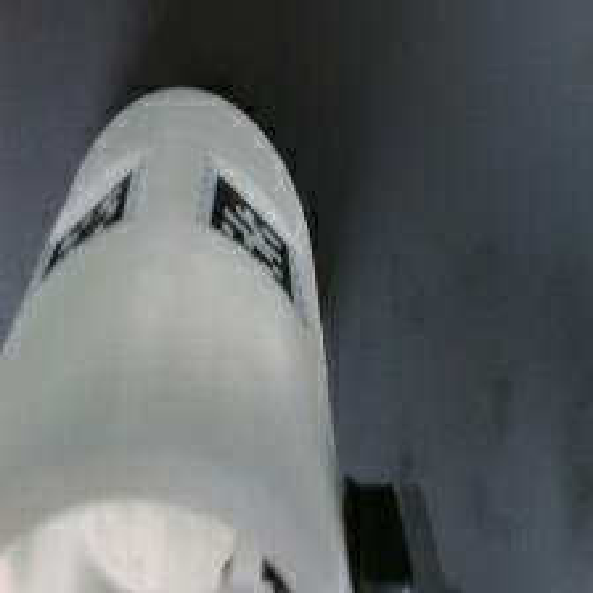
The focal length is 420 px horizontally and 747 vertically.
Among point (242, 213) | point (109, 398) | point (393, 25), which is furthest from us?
point (393, 25)

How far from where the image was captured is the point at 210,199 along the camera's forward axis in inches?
4.30

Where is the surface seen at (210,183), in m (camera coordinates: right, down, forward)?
(-0.024, -0.016, 0.112)

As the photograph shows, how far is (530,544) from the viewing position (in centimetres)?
17.0

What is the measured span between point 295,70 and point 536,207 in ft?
0.29

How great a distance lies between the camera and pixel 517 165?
0.14 metres

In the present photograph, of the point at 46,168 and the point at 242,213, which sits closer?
the point at 242,213

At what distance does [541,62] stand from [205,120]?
4.30 inches

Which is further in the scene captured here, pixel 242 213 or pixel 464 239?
pixel 464 239

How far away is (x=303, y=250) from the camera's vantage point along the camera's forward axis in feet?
0.45

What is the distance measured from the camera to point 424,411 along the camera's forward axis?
0.528 ft

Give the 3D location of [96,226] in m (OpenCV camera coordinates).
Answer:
(-0.050, -0.009, 0.104)

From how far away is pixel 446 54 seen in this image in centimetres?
13.8

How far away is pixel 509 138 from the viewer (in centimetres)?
14.2

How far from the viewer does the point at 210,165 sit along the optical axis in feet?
0.38

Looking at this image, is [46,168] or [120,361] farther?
[46,168]

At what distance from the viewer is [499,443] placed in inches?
6.39

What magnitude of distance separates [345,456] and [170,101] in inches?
3.84

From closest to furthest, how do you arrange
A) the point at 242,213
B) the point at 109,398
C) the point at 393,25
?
1. the point at 109,398
2. the point at 242,213
3. the point at 393,25

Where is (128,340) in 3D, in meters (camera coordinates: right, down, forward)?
(-0.035, 0.005, 0.084)

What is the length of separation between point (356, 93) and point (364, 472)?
0.08 metres

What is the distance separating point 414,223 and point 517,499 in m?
0.08

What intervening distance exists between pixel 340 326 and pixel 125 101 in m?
0.09
